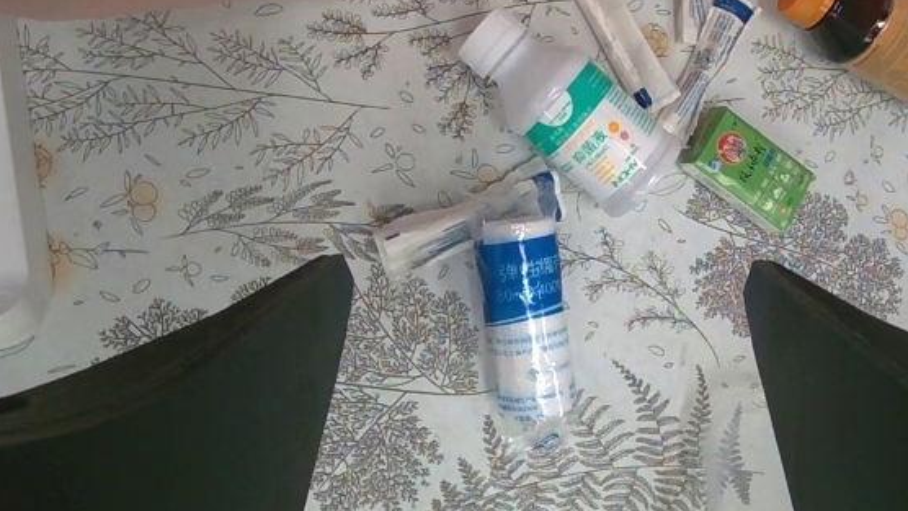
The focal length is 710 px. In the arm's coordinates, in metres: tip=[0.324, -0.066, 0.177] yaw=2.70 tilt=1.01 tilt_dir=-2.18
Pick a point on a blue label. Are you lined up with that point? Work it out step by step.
Blue label: pixel (520, 265)
Spot straight below the gripper: (457, 268)
Error right in the image ≈ 0.022 m
Error up in the image ≈ 0.001 m
Image right, in the arm's axes = (cos(yaw), sin(yaw)) = (cos(2.70), sin(2.70)) = (-0.904, 0.427)
Image up, in the arm's axes = (-sin(yaw), cos(yaw)) = (-0.427, -0.904)
Move = error right × image right + error up × image up = 0.022 × (-0.904, 0.427) + 0.001 × (-0.427, -0.904) = (-0.020, 0.008) m
Goal = tip + move = (0.324, -0.066) + (-0.020, 0.008) = (0.304, -0.058) m
Length of the move = √((-0.020)² + 0.008²) = 0.022 m
Lined up (within 0.02 m)? 0.022 ≥ 0.02, so no
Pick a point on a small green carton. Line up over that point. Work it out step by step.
Small green carton: pixel (732, 159)
Spot straight below the gripper: (457, 268)
Error right in the image ≈ 0.125 m
Error up in the image ≈ 0.051 m
Image right, in the arm's axes = (cos(yaw), sin(yaw)) = (cos(2.70), sin(2.70)) = (-0.904, 0.427)
Image up, in the arm's axes = (-sin(yaw), cos(yaw)) = (-0.427, -0.904)
Move = error right × image right + error up × image up = 0.125 × (-0.904, 0.427) + 0.051 × (-0.427, -0.904) = (-0.135, 0.007) m
Goal = tip + move = (0.324, -0.066) + (-0.135, 0.007) = (0.189, -0.059) m
Length of the move = √((-0.135)² + 0.007²) = 0.135 m
Lined up to begin with (within 0.02 m)? 0.135 ≥ 0.02, so no
